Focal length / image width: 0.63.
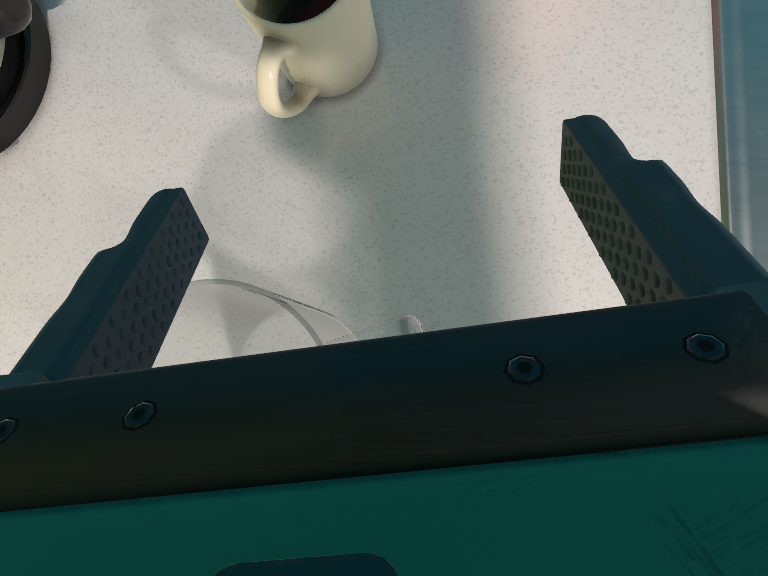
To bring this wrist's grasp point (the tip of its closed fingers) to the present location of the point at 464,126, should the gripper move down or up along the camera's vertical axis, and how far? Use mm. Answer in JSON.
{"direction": "up", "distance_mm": 87}

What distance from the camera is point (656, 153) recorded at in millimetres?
347

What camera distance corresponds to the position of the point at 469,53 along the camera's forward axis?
1.206ft

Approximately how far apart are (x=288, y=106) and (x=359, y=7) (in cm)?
7.6

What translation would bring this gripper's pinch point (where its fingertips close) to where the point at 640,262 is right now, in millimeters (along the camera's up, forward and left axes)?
(-26, -52, -54)

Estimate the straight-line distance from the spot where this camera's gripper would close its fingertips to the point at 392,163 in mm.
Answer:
229

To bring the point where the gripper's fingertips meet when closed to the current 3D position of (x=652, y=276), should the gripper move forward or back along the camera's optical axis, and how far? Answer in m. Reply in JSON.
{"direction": "back", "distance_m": 0.058}

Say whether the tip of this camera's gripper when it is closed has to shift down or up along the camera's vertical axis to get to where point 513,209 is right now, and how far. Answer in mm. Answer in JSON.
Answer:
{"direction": "up", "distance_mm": 25}

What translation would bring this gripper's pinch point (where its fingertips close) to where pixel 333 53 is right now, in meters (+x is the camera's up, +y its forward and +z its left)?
(0.119, 0.169, 0.028)

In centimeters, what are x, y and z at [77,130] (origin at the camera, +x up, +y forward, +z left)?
(12.8, 40.3, 24.9)

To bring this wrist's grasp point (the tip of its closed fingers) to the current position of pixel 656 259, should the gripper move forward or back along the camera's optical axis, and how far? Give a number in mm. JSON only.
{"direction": "back", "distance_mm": 59}

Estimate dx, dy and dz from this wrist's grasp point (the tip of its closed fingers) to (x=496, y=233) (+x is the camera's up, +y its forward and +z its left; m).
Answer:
(0.008, 0.207, -0.085)

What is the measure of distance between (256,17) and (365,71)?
99 millimetres

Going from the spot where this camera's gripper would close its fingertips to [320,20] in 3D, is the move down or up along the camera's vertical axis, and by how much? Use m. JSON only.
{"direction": "up", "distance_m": 0.121}

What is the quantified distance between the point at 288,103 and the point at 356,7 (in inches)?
3.02

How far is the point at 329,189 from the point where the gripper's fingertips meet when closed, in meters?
0.23

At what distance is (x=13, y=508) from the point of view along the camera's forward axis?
61mm

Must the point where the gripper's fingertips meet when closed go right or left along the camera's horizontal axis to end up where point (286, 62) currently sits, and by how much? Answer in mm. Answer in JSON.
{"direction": "left", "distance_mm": 61}

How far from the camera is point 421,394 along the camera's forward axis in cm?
6.0

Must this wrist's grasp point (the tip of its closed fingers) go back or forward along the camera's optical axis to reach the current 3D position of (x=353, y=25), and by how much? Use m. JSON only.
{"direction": "forward", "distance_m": 0.158}
